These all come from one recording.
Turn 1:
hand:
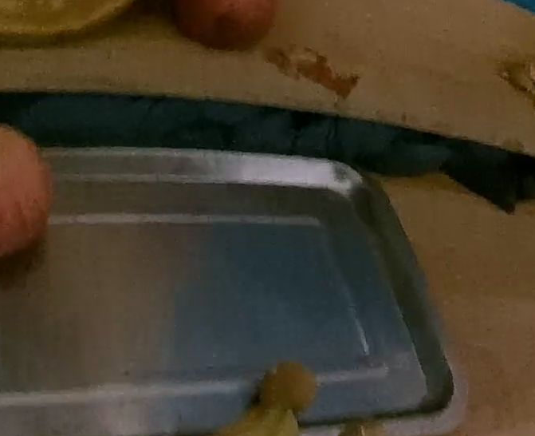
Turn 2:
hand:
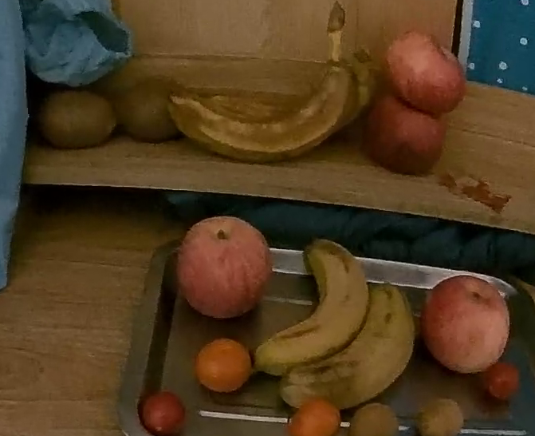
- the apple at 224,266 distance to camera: 393 millimetres
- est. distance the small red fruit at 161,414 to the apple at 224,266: 108 millimetres
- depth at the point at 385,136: 478 millimetres
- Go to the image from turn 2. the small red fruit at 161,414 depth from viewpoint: 327 millimetres
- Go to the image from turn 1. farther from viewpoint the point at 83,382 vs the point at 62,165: the point at 62,165
